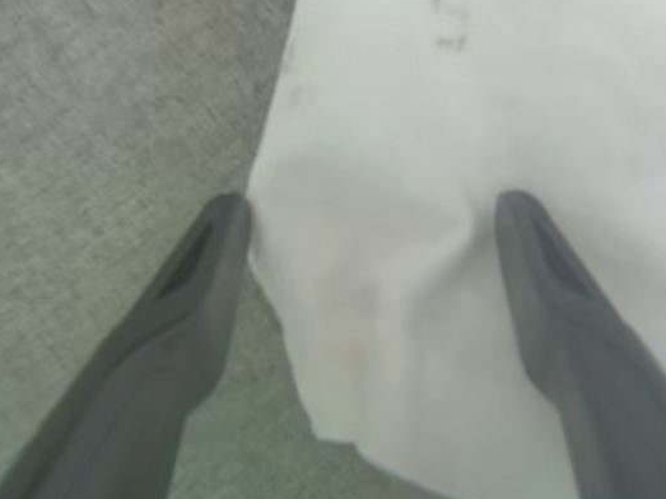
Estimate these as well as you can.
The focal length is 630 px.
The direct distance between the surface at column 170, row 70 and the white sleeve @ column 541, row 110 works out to 6.7 centimetres.
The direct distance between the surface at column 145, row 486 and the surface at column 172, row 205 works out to 5.3 centimetres.
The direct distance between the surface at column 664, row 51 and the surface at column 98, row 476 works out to 10.0 centimetres.
